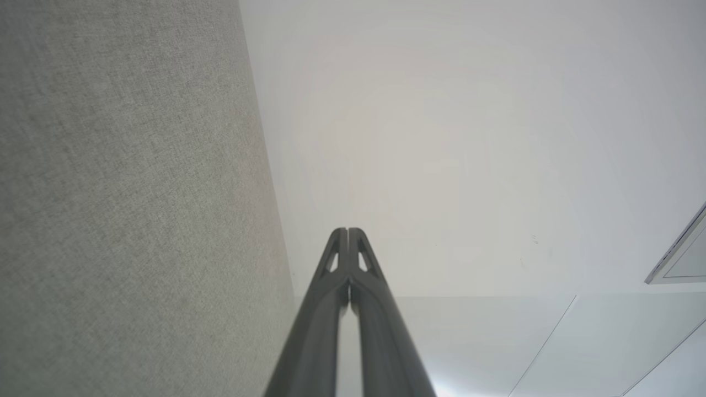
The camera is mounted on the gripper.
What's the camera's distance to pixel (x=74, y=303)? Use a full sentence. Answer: From where the picture was taken, pixel (x=74, y=303) is about 12.4 centimetres away.
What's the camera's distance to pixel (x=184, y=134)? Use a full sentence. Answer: From where the picture was taken, pixel (x=184, y=134) is about 20.3 centimetres away.
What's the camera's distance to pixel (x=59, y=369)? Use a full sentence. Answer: From where the picture was taken, pixel (x=59, y=369) is about 11.6 centimetres away.
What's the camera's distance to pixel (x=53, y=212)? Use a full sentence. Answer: From where the picture was taken, pixel (x=53, y=212) is about 11.6 centimetres away.
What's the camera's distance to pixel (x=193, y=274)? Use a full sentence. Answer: From where the picture was taken, pixel (x=193, y=274) is about 21.0 centimetres away.
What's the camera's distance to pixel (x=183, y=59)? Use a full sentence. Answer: From where the picture was taken, pixel (x=183, y=59) is about 20.3 centimetres away.
